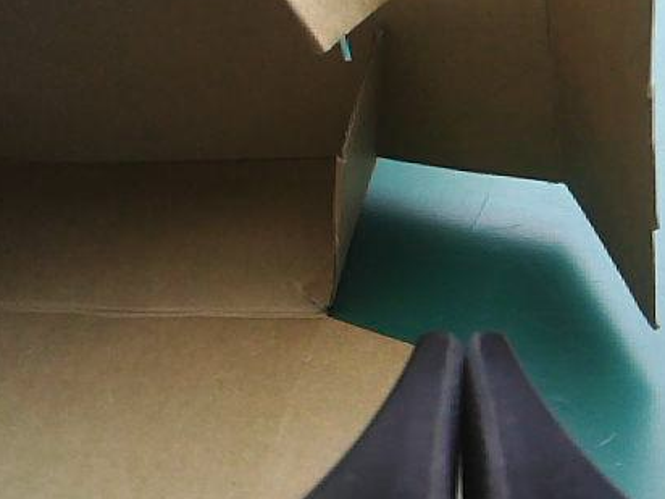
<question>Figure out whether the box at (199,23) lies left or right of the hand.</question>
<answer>Left.</answer>
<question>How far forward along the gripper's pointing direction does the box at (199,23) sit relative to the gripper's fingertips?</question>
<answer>24.9 centimeters.</answer>
